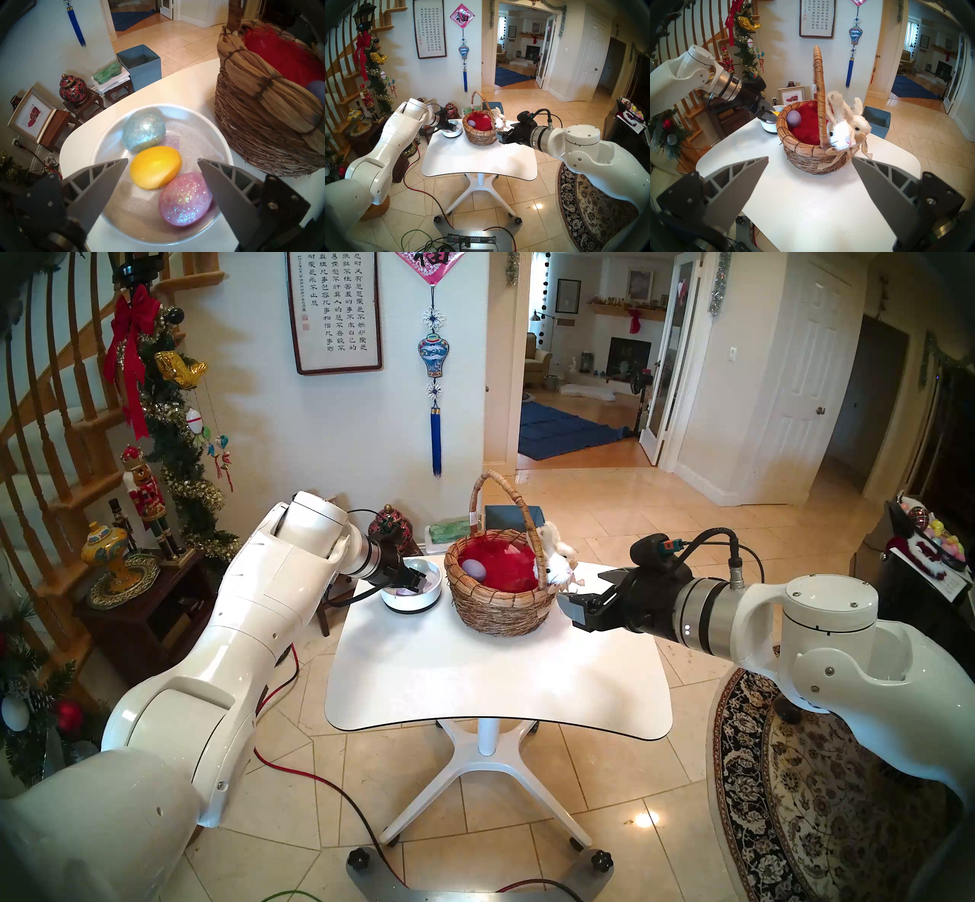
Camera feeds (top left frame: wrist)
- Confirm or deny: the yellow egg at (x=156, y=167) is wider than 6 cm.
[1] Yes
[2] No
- [2]
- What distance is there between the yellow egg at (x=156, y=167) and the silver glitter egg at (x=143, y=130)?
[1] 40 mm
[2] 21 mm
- [1]
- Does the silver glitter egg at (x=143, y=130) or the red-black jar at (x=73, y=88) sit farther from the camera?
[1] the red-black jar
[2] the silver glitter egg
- [1]
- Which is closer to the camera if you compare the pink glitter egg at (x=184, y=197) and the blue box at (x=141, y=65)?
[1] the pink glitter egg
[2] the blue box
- [1]
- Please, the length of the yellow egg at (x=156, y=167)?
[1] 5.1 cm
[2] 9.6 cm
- [1]
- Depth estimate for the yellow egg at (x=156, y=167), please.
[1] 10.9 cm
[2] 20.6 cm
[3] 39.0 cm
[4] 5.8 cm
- [1]
